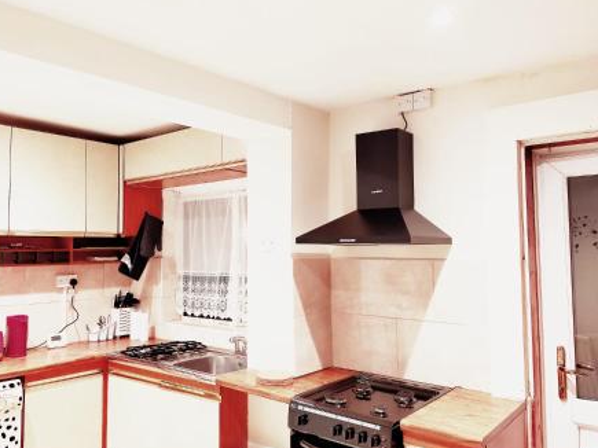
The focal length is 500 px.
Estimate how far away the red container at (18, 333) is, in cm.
310.4
